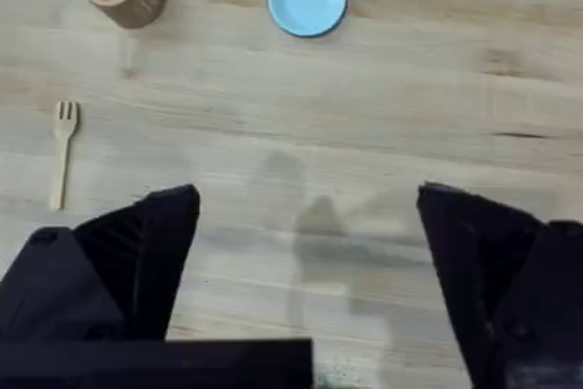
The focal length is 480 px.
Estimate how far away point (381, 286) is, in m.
0.472
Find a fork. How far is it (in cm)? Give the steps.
Position in the image: (66, 115)
Edges: (61, 209), (67, 102)
Size in the image = sqrt((67 - 61)^2 + (209 - 102)^2) = 107 px
True size ≈ 11.2 cm
Distance from the camera = focal length * true size / size in the image = 480 * 11.2 / 107 = 50.2 cm
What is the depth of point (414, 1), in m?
0.495
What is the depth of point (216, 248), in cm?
48.6
